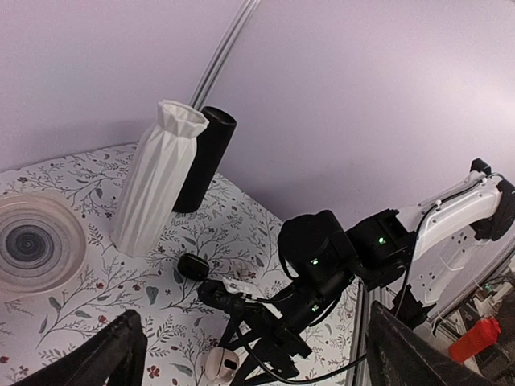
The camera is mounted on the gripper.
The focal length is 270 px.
* **the black tube L/R of the gripper:** left
* **the white vase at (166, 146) forward distance from tips along the tool axis (cm):** 24
* **the white vase lateral position vs fingertips (cm; positive means right):** -11
* **distance camera to the black tube (cm):** 48
